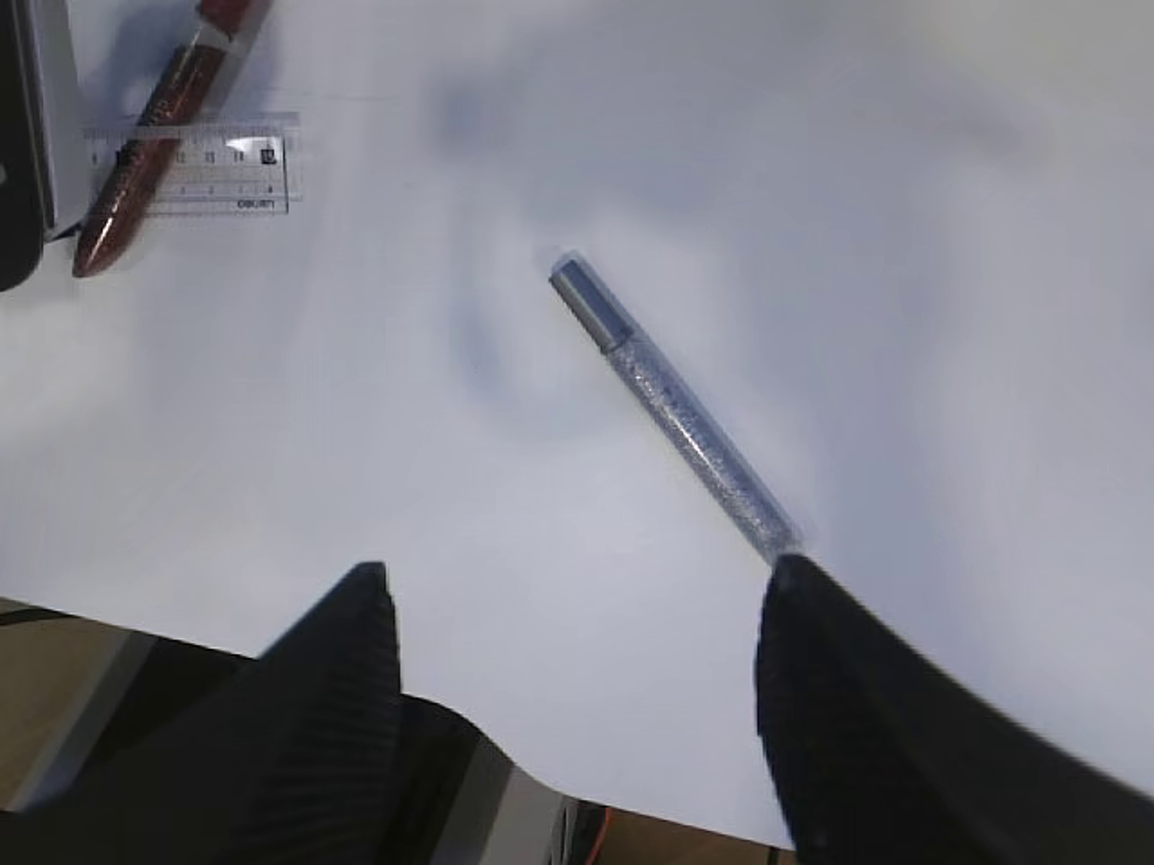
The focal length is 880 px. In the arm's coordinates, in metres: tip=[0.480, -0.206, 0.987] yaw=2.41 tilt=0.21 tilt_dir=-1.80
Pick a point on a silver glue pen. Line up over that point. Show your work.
Silver glue pen: at (677, 406)
Where the gripper would land: (615, 345)
Offset right in the image: about 0.022 m
Offset up in the image: about -0.021 m
Image right, in the arm's axes = (cos(yaw), sin(yaw)) = (cos(2.41), sin(2.41)) = (-0.744, 0.668)
Image up, in the arm's axes = (-sin(yaw), cos(yaw)) = (-0.668, -0.744)
Move = offset right * image right + offset up * image up = 0.022 * (-0.744, 0.668) + (-0.021) * (-0.668, -0.744) = (-0.002, 0.030) m
Target = tip + move = (0.480, -0.206) + (-0.002, 0.030) = (0.478, -0.176) m
Length of the move = sqrt((-0.002)^2 + 0.030^2) = 0.030 m
Lined up before the move (within 0.02 m)? 0.030 >= 0.02, so no
